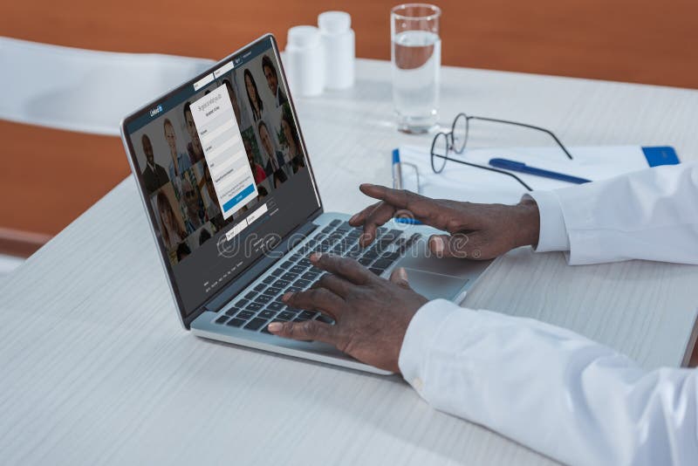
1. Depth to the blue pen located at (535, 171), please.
1.51 m
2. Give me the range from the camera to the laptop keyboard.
1.29 m
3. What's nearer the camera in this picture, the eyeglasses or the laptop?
the laptop
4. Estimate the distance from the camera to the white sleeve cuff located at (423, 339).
1.15 m
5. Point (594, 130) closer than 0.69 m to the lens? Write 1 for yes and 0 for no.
0
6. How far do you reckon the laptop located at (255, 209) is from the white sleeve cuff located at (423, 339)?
0.27 m
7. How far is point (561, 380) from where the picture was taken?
1.10 m
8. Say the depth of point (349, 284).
1.22 m
